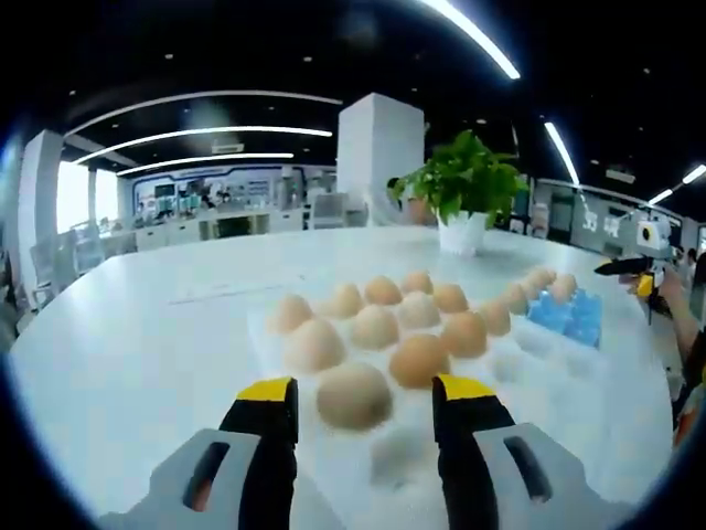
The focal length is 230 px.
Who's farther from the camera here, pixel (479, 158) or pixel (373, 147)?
pixel (373, 147)
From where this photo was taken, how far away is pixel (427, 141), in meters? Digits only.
3.73
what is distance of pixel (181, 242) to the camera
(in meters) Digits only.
1.90
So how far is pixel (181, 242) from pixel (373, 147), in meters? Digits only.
2.74
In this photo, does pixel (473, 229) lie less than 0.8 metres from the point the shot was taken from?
Yes.
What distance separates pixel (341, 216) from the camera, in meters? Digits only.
2.95
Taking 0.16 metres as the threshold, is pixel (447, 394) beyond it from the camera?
No.
